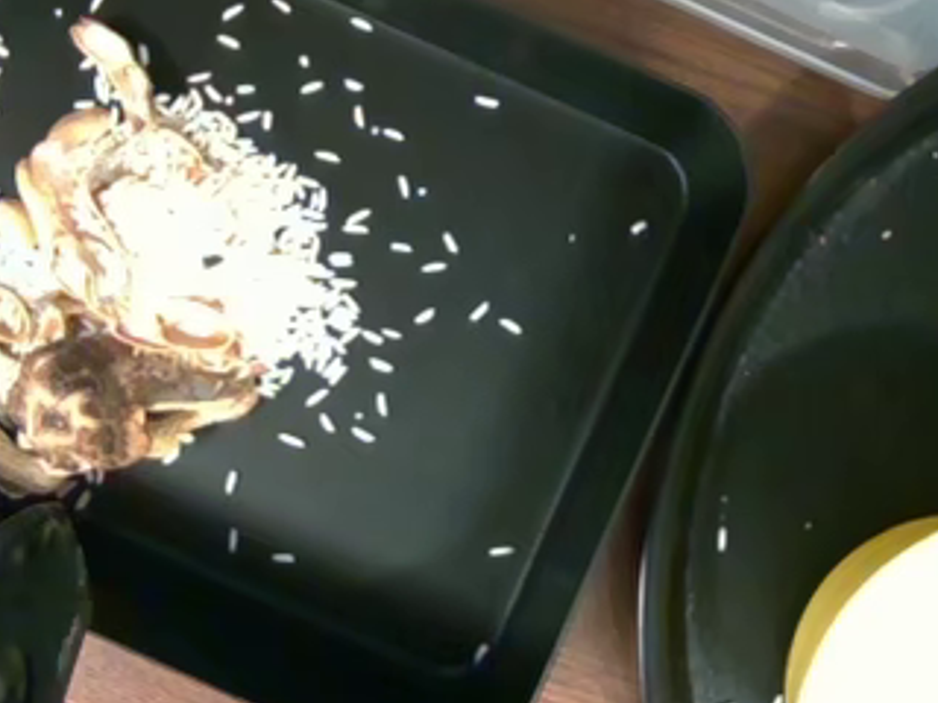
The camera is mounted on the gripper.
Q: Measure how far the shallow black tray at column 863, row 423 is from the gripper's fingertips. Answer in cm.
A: 21.3 centimeters
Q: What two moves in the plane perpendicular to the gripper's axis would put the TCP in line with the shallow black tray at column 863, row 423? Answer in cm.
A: right by 9.3 centimeters / down by 10.9 centimeters
